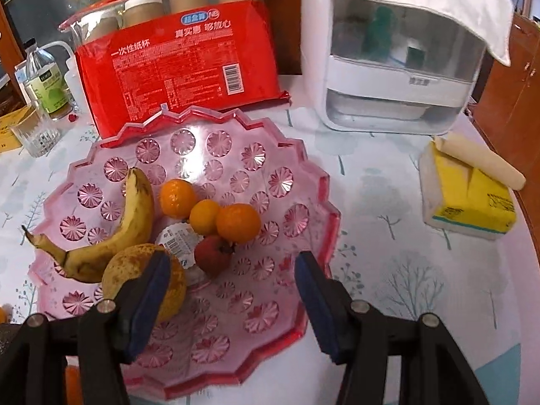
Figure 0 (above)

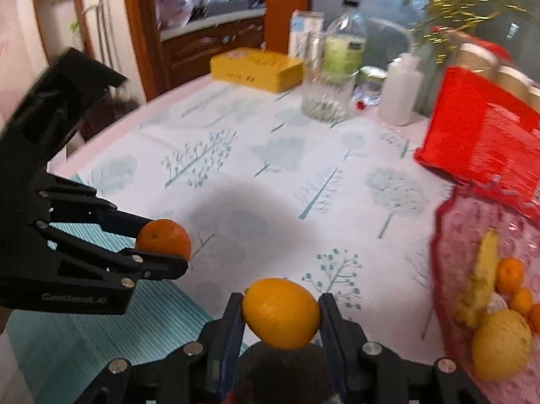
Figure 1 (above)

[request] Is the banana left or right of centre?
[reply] right
